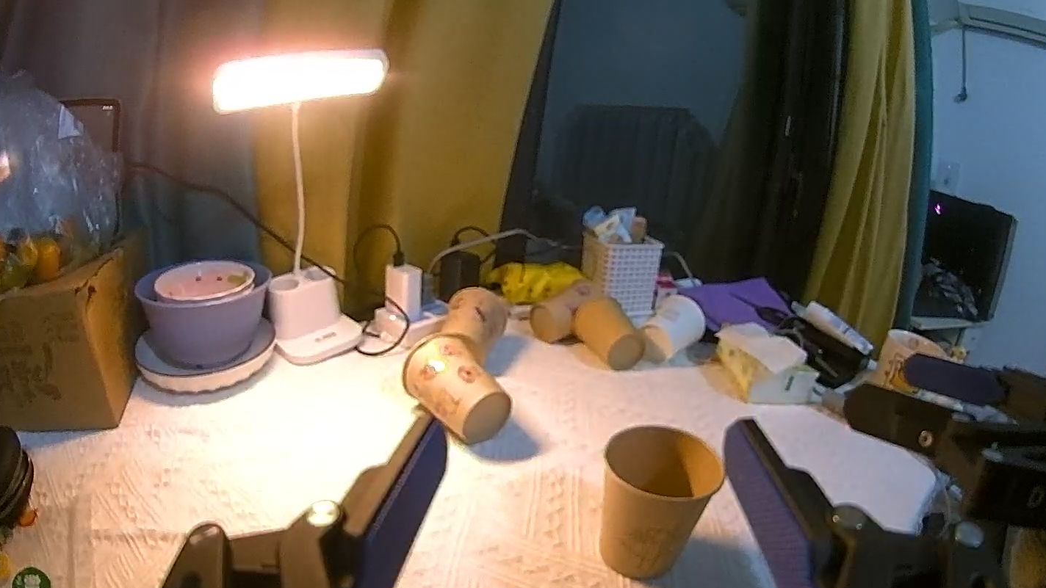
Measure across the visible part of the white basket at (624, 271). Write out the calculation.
Real span ≈ 11.4 cm
Edge pixels: (583, 272), (656, 278)
Span in the image = √((656 - 583)² + (278 - 272)²) = 73 px
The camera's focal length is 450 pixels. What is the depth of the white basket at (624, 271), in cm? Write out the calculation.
Depth = focal length · real span / span in the image = 450 · 11.4 / 73 = 70.3 cm
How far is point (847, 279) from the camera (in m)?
1.078
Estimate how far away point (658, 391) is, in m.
0.492
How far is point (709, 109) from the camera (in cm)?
106.7
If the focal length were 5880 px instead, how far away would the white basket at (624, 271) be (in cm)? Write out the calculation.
Depth = focal length · real span / span in the image = 5880 · 11.4 / 73 = 918.2 cm
